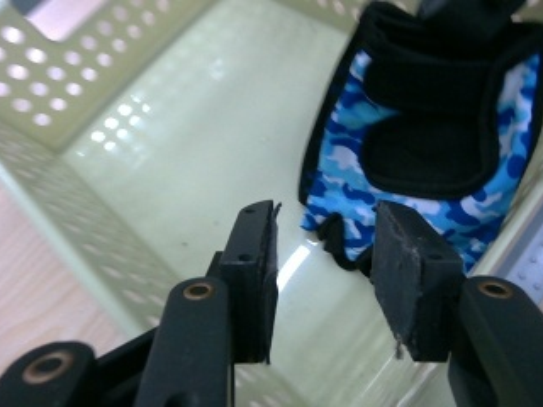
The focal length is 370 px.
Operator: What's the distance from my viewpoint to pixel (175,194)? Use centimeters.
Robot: 23.1
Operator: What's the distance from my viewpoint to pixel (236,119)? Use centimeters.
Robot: 24.2
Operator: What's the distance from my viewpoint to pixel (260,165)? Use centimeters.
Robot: 22.4
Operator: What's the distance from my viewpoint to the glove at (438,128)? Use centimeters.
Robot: 14.3
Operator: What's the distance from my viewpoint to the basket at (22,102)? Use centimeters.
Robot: 24.3
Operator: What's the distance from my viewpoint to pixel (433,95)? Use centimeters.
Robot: 13.6
